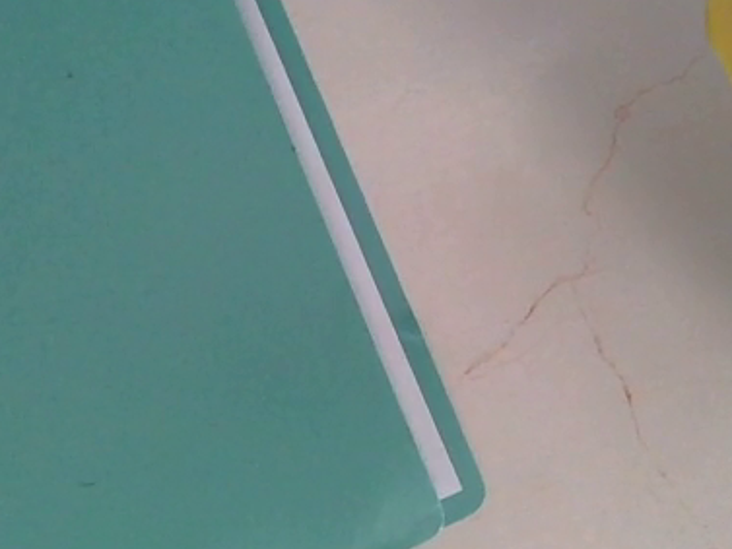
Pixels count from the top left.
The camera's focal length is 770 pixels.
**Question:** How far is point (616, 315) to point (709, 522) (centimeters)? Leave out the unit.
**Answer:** 6.1

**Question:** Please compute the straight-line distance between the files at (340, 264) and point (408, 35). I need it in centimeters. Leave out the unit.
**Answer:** 6.3

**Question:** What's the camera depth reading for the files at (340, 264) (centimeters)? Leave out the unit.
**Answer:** 19.3

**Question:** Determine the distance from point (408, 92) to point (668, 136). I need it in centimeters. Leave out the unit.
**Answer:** 7.2

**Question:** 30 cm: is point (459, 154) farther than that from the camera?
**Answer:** no

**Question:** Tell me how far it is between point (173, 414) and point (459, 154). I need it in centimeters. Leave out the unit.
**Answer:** 9.7

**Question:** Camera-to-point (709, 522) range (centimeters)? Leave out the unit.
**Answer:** 19.6

